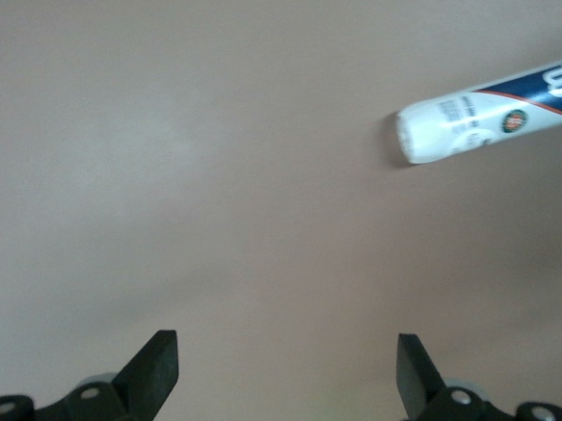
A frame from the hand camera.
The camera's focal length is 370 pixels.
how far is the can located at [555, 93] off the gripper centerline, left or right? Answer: Best guess: 11.2 inches to the right.
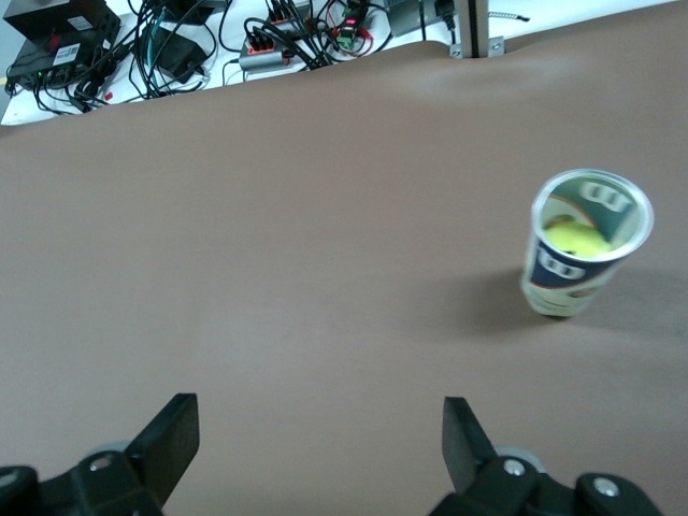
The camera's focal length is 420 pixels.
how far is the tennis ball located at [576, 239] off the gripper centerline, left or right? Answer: Best guess: 7.9 inches to the right.
